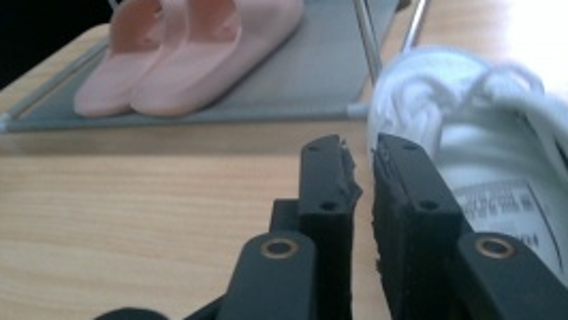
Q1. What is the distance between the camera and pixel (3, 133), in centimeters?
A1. 55.8 cm

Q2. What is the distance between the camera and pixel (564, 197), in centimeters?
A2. 15.9 cm

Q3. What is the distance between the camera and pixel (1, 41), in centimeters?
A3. 135.1 cm

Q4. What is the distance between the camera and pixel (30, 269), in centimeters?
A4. 34.7 cm

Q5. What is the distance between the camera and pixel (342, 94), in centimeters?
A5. 38.9 cm

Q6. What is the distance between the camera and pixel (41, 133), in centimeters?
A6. 52.5 cm

